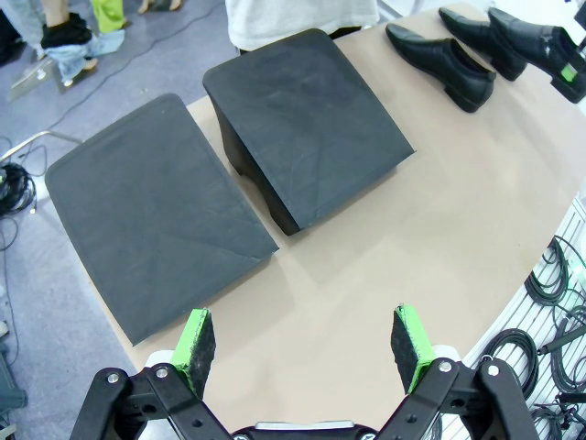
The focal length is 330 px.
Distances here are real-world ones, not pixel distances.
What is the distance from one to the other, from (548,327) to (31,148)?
2.28 m

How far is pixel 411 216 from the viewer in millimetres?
487

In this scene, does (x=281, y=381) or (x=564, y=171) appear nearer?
(x=281, y=381)

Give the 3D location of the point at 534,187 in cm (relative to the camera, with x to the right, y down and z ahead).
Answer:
(47.3, -9.4, 53.8)

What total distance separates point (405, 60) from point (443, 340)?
22.06 inches

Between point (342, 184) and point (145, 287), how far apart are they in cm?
27.7

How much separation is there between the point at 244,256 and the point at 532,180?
578mm

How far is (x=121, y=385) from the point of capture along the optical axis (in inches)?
3.20

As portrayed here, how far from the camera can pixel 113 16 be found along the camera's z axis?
157.7 centimetres

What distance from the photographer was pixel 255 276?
438 millimetres

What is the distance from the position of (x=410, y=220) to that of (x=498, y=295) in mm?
194

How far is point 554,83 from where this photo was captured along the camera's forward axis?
0.43 meters

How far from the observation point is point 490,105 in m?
0.60

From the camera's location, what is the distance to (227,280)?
37.0 centimetres

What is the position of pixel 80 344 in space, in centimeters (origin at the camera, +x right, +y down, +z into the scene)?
(-88.1, 44.3, 107.3)

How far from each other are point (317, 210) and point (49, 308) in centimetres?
132.5

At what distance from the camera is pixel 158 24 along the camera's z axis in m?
1.70

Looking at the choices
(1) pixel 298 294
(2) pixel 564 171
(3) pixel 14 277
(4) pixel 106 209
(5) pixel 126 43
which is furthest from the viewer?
(5) pixel 126 43

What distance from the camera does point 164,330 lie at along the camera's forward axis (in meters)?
0.40

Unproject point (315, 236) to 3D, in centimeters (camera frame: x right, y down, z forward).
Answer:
(2.4, 0.2, 46.4)

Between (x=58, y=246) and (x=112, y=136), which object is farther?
(x=58, y=246)

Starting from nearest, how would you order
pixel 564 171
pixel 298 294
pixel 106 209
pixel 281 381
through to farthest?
pixel 106 209 < pixel 281 381 < pixel 298 294 < pixel 564 171

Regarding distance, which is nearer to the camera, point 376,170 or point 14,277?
point 376,170
